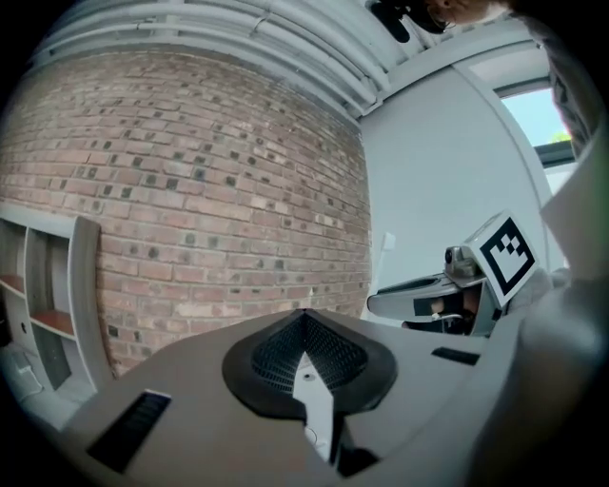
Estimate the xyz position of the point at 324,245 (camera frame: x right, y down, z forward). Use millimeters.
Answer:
(101, 21, 713)

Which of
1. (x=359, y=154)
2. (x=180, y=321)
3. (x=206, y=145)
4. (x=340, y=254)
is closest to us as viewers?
(x=180, y=321)

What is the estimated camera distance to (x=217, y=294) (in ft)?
1.401

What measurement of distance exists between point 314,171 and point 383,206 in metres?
0.572

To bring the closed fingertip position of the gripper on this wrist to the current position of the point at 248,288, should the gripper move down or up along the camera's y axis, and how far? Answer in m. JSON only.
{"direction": "down", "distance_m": 0.118}

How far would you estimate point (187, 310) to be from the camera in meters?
0.365

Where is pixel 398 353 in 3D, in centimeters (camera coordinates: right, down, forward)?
(3.9, 4.6, 4.3)

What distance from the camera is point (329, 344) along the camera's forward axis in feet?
0.232

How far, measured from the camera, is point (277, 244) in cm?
57.2

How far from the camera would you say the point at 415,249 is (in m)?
0.755

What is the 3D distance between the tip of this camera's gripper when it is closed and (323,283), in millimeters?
605

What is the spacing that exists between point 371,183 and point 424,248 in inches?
24.66

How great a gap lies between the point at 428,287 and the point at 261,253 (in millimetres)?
505

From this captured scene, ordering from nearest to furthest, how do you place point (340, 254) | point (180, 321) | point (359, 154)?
1. point (180, 321)
2. point (340, 254)
3. point (359, 154)

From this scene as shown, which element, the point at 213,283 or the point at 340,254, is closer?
the point at 213,283

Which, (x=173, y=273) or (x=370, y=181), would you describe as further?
(x=370, y=181)

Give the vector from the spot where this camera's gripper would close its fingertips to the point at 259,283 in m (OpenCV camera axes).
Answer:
(-0.175, 0.105, 0.404)

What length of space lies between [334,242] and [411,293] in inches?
25.10

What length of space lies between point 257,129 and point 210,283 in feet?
2.242

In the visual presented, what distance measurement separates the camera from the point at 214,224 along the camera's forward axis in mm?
444

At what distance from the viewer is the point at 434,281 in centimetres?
13.8

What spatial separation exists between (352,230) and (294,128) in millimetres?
686

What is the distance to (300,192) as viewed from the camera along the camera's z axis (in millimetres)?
660

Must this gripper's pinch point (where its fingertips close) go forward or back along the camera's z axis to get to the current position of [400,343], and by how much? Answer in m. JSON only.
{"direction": "back", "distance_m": 0.061}

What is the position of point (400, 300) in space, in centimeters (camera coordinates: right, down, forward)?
(10.1, 6.1, 12.7)

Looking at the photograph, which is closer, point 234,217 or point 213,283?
point 213,283

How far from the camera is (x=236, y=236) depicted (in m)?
0.484
